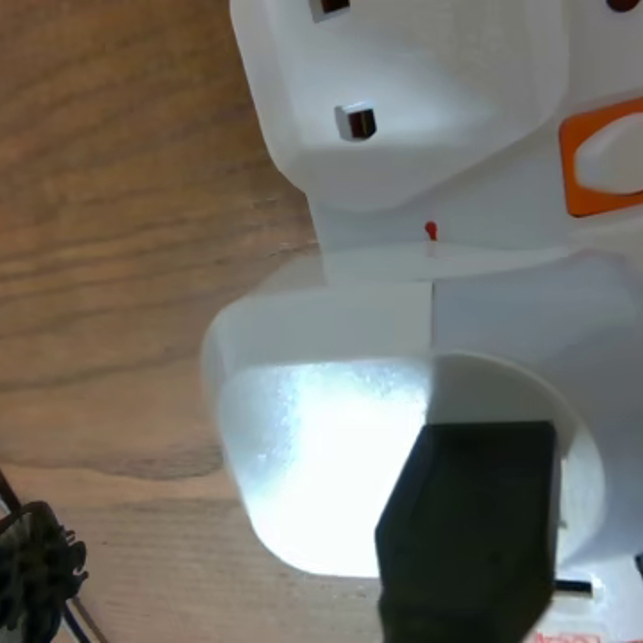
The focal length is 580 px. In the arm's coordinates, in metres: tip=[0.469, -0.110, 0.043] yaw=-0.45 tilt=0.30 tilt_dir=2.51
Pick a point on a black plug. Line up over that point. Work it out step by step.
Black plug: pixel (467, 527)
Spot straight below the gripper: (330, 531)
Error right in the picture ≈ 0.021 m
Error up in the picture ≈ 0.028 m
Picture right, in the arm's axes = (cos(yaw), sin(yaw)) = (cos(-0.45), sin(-0.45)) = (0.900, -0.435)
Picture up, in the arm's axes = (-sin(yaw), cos(yaw)) = (0.435, 0.900)
Move = error right × picture right + error up × picture up = 0.021 × (0.900, -0.435) + 0.028 × (0.435, 0.900) = (0.031, 0.016) m
Goal = tip + move = (0.469, -0.110) + (0.031, 0.016) = (0.500, -0.094) m
Distance to move = √(0.031² + 0.016²) = 0.035 m
Lined up to begin with (within 0.02 m)? 0.035 ≥ 0.02, so no
